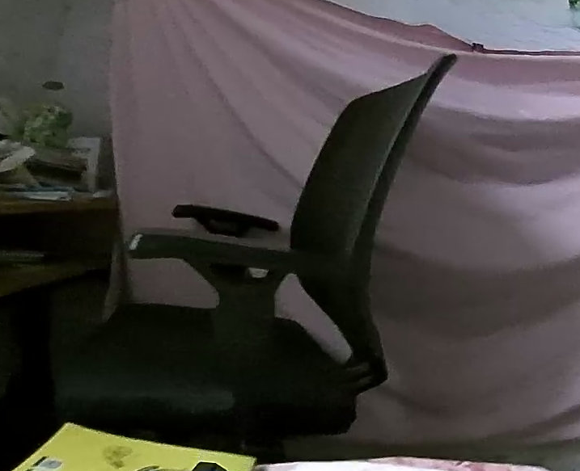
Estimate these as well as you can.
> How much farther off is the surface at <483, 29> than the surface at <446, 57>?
44.4 cm.
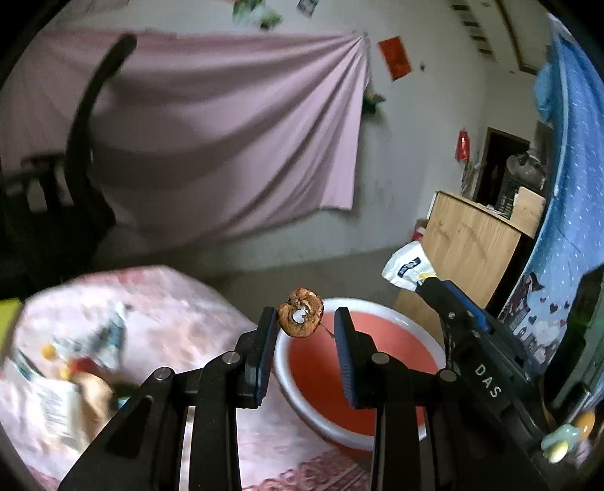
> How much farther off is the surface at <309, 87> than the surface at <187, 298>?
66.9 cm.
